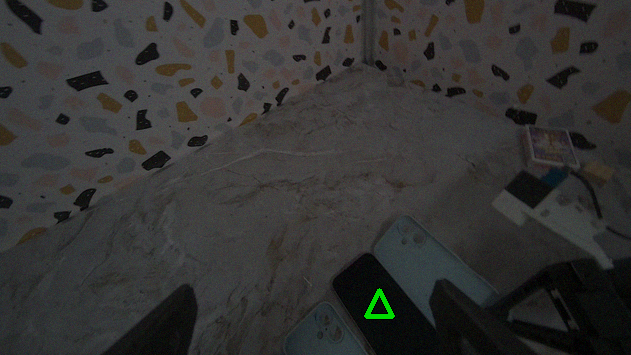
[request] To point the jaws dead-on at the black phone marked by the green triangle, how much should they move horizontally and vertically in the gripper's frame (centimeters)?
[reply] About 8.7 cm to the right and 19.9 cm down.
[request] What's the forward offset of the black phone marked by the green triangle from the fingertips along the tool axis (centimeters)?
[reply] Looks like 13.6 cm.
